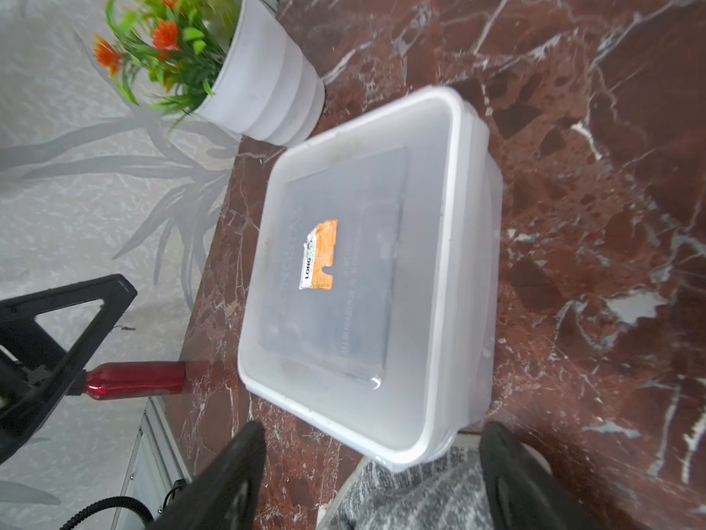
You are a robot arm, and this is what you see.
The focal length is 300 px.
**Question:** How far is the fingertip position from the grey striped cloth located at (415, 495)? Roughly is fine.
**Answer:** Approximately 9 centimeters.

